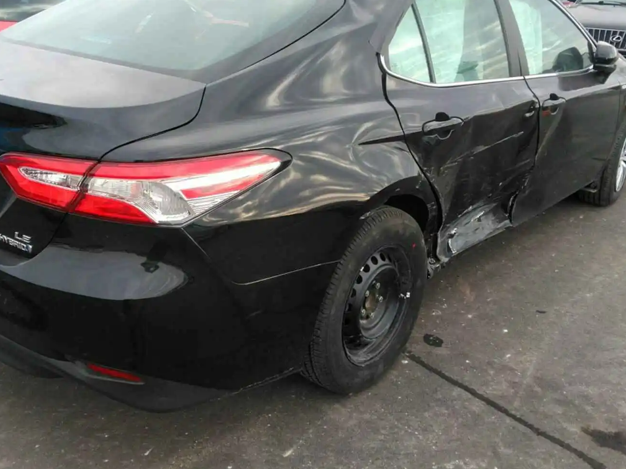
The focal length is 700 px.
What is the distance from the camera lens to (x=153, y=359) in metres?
2.06

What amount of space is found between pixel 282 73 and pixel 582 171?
9.06 ft

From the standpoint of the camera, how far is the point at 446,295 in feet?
12.5

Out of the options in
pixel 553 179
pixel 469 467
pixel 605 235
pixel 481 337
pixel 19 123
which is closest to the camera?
pixel 19 123

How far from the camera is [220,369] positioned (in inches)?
87.0

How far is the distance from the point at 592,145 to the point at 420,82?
2028 mm

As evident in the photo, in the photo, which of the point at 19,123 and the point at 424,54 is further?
the point at 424,54

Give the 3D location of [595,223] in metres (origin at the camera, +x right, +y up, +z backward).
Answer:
(1.97, 0.08, -4.98)

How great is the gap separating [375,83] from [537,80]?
142cm

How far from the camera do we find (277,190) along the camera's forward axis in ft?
7.13

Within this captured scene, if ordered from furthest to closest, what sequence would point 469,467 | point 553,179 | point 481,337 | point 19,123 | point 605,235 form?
1. point 605,235
2. point 553,179
3. point 481,337
4. point 469,467
5. point 19,123

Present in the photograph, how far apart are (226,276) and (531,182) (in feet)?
7.42

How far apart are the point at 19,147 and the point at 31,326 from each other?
1.77ft

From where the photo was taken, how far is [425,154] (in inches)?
111

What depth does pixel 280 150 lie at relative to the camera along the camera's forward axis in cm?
220

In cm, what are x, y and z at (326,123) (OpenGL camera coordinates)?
(5, 38, -239)

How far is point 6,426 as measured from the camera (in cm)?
256

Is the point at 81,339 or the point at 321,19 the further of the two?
the point at 321,19

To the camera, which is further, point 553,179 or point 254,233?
point 553,179

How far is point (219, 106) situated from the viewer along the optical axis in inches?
85.1

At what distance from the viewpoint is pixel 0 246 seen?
213 cm

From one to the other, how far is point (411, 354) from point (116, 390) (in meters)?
1.53

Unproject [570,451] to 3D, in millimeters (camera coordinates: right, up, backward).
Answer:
(948, -803, -2664)
